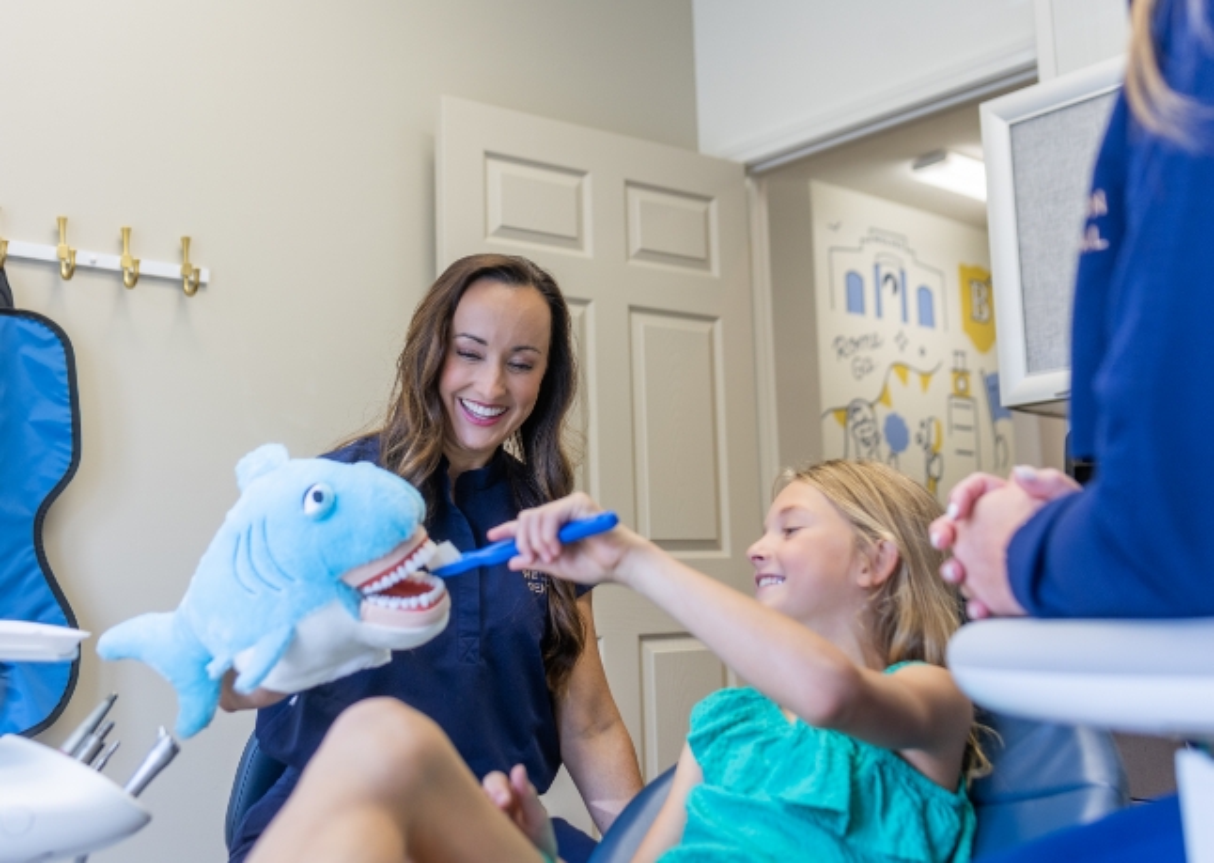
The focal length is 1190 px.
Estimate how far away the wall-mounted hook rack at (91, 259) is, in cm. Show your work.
Endpoints: (0, 239), (209, 271)
Actual size ≈ 39.8 cm
Size in the image = √((209 − 0)² + (271 − 239)²) = 211 px
Depth = focal length × actual size / size in the image = 1190 × 39.8 / 211 = 224.5 cm
